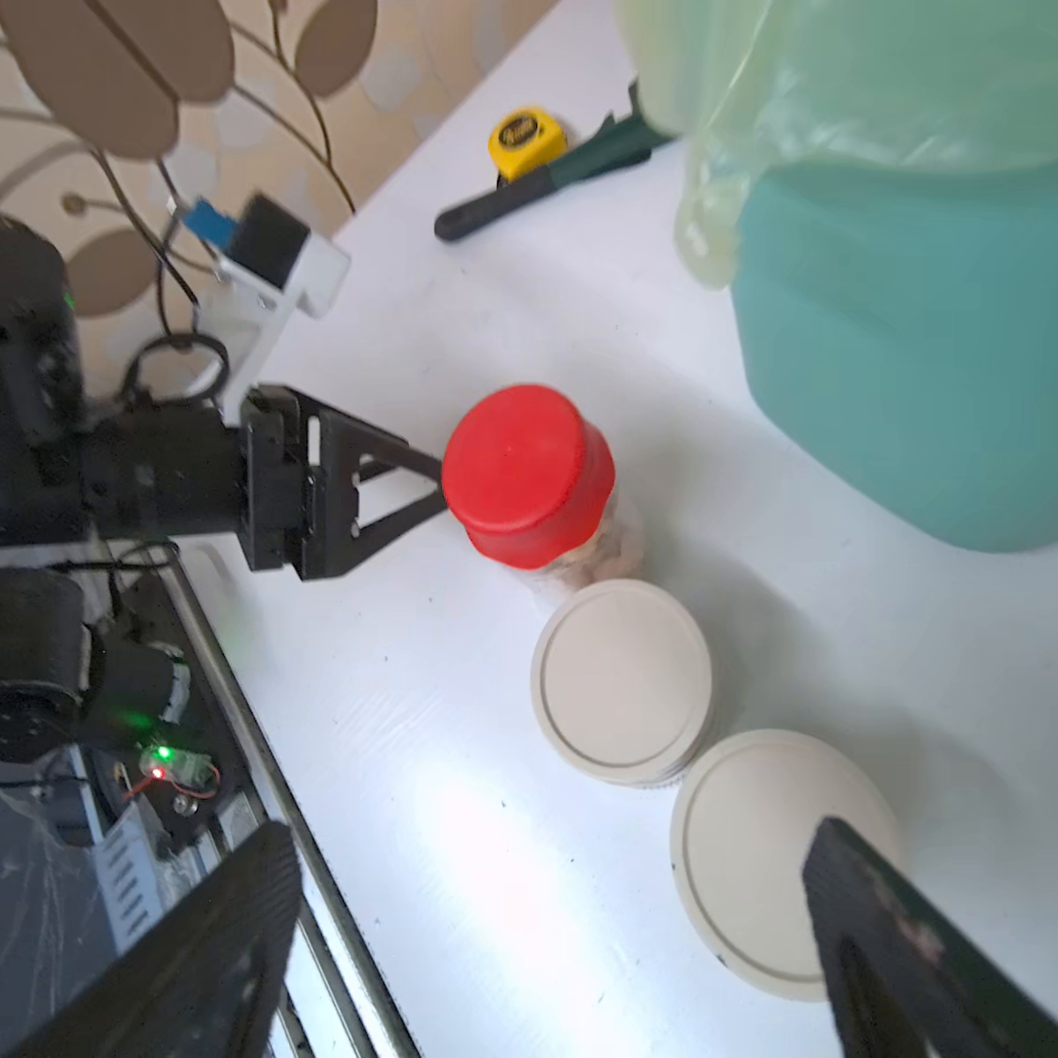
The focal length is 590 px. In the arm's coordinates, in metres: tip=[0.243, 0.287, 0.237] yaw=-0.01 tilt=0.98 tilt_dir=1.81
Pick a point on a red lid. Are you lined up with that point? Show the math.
Red lid: at (525, 468)
Spot straight below the gripper: (683, 851)
Offset right in the picture ≈ -0.040 m
Offset up in the picture ≈ 0.126 m
Picture right, in the arm's axes = (cos(yaw), sin(yaw)) = (cos(-0.01), sin(-0.01)) = (1.000, -0.010)
Picture up, in the arm's axes = (-sin(yaw), cos(yaw)) = (0.010, 1.000)
Move = offset right × picture right + offset up × picture up = -0.040 × (1.000, -0.010) + 0.126 × (0.010, 1.000) = (-0.039, 0.126) m
Target = tip + move = (0.243, 0.287) + (-0.039, 0.126) = (0.204, 0.413) m
Distance to move = √((-0.039)² + 0.126²) = 0.132 m
Lined up (within 0.02 m)? 0.132 ≥ 0.02, so no
